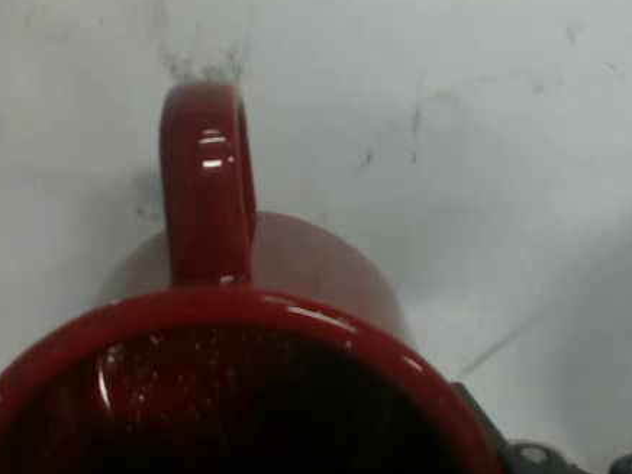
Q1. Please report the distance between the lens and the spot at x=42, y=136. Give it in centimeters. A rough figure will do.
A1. 24 cm.

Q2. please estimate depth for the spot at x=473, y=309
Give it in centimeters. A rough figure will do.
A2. 24 cm.

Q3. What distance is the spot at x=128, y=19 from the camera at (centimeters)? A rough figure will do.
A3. 23 cm.

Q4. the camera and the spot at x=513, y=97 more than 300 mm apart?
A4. No.

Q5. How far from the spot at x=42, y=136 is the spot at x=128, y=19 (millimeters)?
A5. 39 mm.

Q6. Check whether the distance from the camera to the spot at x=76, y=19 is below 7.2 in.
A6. No.

